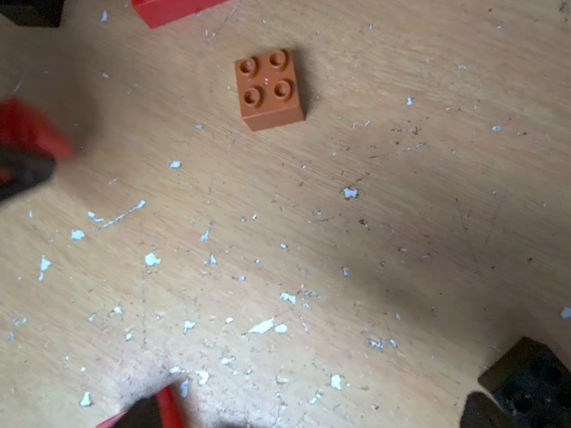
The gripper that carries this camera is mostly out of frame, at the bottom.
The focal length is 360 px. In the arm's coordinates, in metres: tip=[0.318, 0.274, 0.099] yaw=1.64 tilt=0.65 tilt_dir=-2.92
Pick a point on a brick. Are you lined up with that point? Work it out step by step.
Brick: pixel (265, 73)
Where the gripper would land if it went straight down: (324, 350)
Gap right in the picture: about -0.030 m
Gap up in the picture: about 0.133 m
Picture right, in the arm's axes = (cos(yaw), sin(yaw)) = (cos(1.64), sin(1.64)) = (-0.069, 0.998)
Picture up, in the arm's axes = (-sin(yaw), cos(yaw)) = (-0.998, -0.069)
Move = gap right * picture right + gap up * picture up = -0.030 * (-0.069, 0.998) + 0.133 * (-0.998, -0.069) = (-0.131, -0.039) m
Goal = tip + move = (0.318, 0.274) + (-0.131, -0.039) = (0.187, 0.235) m
Length of the move = sqrt((-0.131)^2 + (-0.039)^2) = 0.137 m
Lined up (within 0.02 m)? 0.137 >= 0.02, so no
